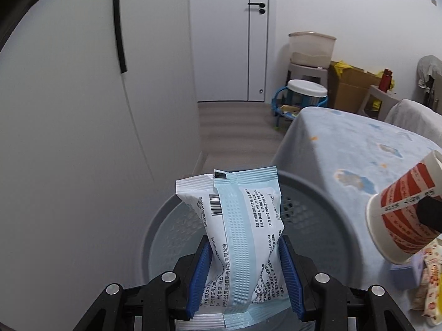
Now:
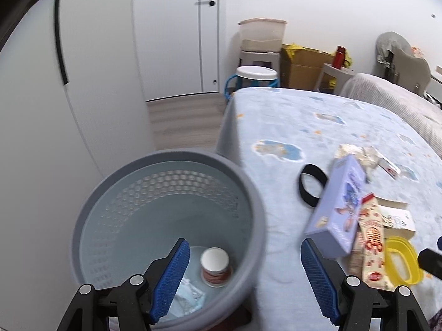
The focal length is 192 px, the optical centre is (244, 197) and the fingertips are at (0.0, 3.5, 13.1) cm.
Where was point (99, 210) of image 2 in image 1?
[171, 222]
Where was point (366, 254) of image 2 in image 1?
[429, 287]
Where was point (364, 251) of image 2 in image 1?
[429, 285]
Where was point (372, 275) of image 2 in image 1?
[430, 305]
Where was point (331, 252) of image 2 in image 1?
[406, 285]
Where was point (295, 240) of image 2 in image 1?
[378, 273]
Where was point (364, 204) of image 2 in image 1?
[428, 244]
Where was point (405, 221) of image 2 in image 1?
out of view
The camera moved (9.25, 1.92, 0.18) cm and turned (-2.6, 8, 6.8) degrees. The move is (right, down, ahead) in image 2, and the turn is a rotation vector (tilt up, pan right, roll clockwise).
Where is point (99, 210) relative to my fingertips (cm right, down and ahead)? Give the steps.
Match in image 1: (171, 222)
Lens distortion: too large to triangulate
Depth: about 23.7 cm
Right of the camera: about -22.7 cm
Down from the camera: about 2.0 cm
From the fingertips = (right, down, depth) - fingertips = (-22.7, 2.0, 23.7) - (0.0, 3.5, 13.1) = (-22.7, -1.5, 10.6) cm
Is that point where the fingertips would close? no
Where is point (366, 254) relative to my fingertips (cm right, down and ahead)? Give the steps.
Match in image 1: (429, 287)
Lens distortion: too large to triangulate
Depth: about 16.3 cm
Right of the camera: about 12.6 cm
Down from the camera: about 5.9 cm
From the fingertips = (right, down, depth) - fingertips = (12.6, 5.9, 16.3) - (0.0, 3.5, 13.1) = (12.6, 2.4, 3.2) cm
Is that point where the fingertips would close? no
